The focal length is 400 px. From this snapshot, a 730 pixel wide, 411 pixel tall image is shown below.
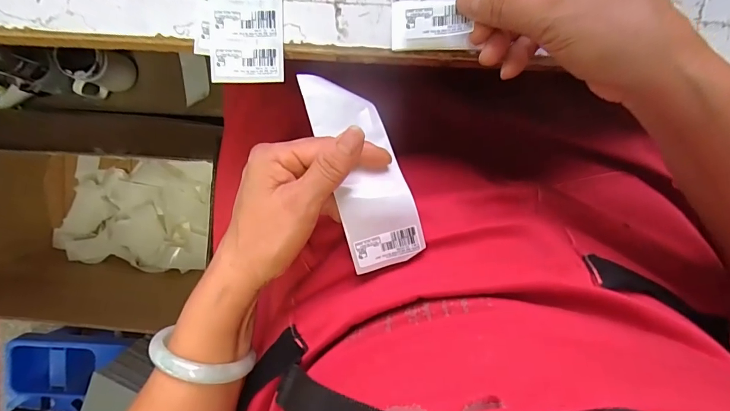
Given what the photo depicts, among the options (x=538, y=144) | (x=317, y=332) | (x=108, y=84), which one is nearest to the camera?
(x=317, y=332)

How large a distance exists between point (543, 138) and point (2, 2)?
0.43 meters

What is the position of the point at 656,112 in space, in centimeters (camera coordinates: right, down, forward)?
(15.6, -5.0, 21.6)

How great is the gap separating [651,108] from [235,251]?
0.25 m

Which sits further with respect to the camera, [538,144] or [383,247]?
[538,144]

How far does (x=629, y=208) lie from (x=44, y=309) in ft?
3.57

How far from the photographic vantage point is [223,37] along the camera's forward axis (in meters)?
0.28

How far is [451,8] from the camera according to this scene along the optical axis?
0.26m

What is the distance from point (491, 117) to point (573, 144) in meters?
0.08

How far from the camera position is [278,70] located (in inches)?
11.18

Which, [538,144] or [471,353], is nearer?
[471,353]

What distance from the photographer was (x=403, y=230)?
277 millimetres

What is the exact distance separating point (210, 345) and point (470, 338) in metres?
0.16

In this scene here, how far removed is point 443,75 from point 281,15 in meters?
0.19

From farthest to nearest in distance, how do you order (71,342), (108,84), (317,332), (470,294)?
(71,342), (108,84), (317,332), (470,294)

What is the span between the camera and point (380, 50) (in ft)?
0.94

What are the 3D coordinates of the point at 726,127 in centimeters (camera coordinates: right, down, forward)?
(17.6, -3.8, 19.6)

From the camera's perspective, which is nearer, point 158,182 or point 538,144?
point 538,144

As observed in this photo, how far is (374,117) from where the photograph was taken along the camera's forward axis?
0.30 m

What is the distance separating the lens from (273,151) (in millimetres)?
256

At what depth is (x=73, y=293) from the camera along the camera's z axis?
94.2 centimetres

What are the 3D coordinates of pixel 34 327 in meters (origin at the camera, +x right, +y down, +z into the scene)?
(-0.876, 0.323, 1.066)

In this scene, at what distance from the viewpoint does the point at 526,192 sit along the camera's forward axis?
1.027 ft
